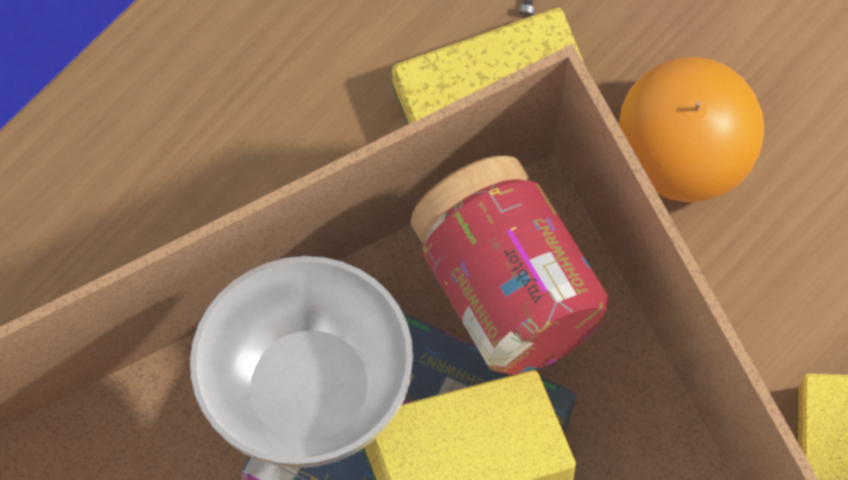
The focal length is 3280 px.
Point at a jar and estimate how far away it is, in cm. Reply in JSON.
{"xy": [508, 265], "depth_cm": 165.5}
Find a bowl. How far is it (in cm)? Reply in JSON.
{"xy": [301, 361], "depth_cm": 168.8}
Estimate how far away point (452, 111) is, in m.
1.66
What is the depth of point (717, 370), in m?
1.69
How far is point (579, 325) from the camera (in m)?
1.67
